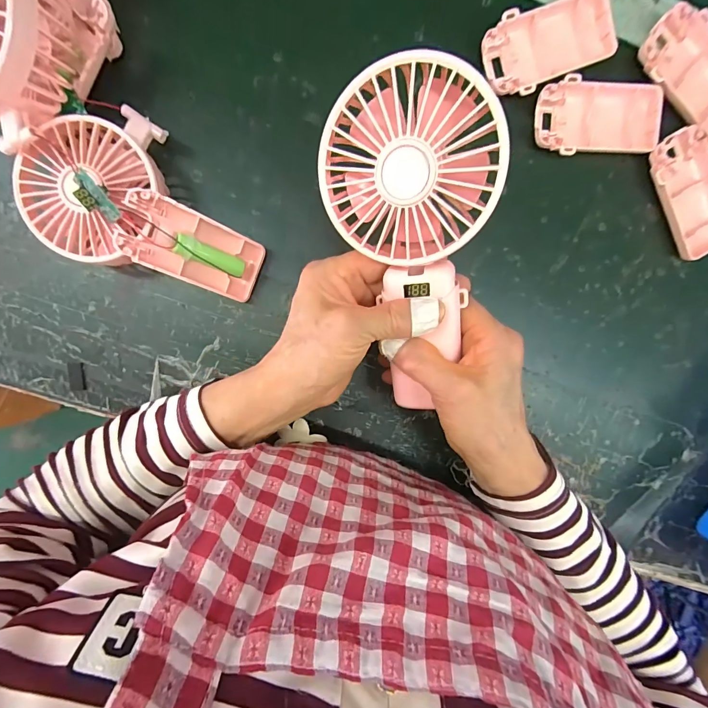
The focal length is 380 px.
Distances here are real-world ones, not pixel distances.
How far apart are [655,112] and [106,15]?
0.386 m

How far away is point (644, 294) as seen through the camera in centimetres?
33.7

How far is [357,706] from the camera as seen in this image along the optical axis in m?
0.129

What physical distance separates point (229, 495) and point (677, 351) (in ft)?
1.280

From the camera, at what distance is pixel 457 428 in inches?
8.47

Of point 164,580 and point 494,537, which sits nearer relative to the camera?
point 164,580

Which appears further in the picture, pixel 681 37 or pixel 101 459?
pixel 681 37

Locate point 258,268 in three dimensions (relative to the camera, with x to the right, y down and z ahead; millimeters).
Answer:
(-74, -64, 291)

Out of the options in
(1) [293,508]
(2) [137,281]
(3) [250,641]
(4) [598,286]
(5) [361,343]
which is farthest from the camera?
(4) [598,286]

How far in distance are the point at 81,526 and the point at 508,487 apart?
0.260 metres

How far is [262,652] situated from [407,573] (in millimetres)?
70

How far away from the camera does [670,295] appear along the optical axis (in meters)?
0.339

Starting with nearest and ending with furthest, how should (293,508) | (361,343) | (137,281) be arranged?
(293,508) < (361,343) < (137,281)

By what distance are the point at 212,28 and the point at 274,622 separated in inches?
14.82

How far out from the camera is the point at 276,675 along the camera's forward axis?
0.123m

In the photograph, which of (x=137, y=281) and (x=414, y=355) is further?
(x=137, y=281)

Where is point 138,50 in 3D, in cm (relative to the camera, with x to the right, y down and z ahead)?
(-15.5, -21.6, 27.7)

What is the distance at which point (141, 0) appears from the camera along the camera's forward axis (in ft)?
0.908

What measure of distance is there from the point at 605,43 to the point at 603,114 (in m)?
0.046

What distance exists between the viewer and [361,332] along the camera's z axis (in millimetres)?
205

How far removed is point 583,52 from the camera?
0.981 ft

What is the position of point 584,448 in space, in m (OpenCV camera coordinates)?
(0.206, 0.087, 0.346)

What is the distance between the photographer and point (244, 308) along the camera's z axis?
0.301 meters
